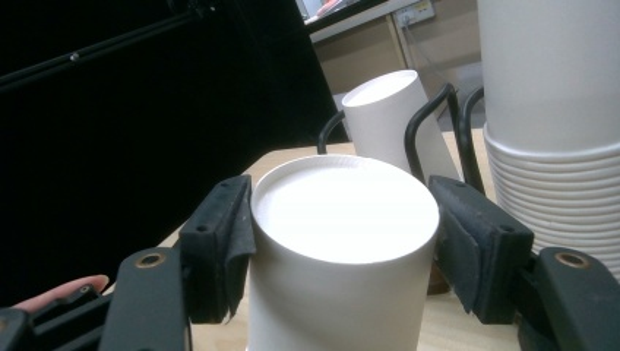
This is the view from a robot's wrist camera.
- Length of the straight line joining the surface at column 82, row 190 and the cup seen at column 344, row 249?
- The estimated distance from the cup seen at column 344, row 249 to the surface at column 82, row 190 is 149.8 centimeters.
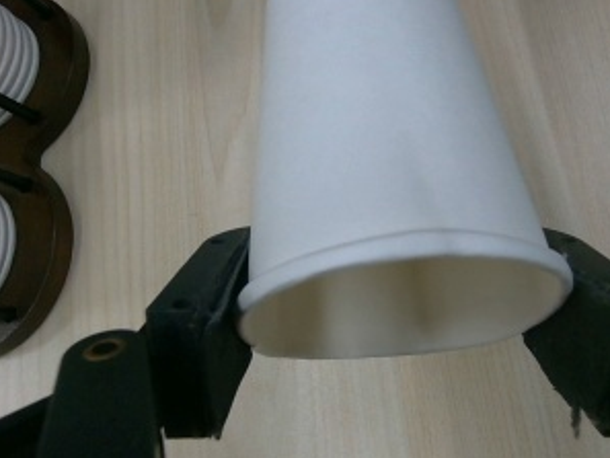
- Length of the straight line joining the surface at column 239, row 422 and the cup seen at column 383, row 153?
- The estimated distance from the cup seen at column 383, row 153 to the surface at column 239, row 422 is 16.4 centimeters.
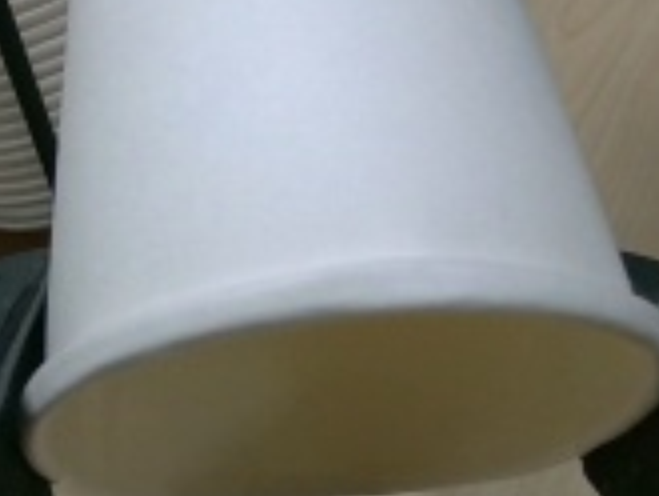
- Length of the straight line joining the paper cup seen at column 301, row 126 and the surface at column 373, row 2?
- The estimated distance from the surface at column 373, row 2 to the paper cup seen at column 301, row 126 is 1.4 centimeters.
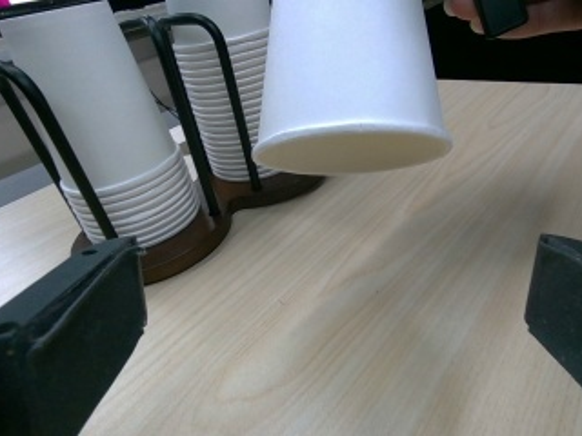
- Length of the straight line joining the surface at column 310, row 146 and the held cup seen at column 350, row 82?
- The estimated distance from the held cup seen at column 350, row 82 to the surface at column 310, row 146 is 2.6 centimeters.
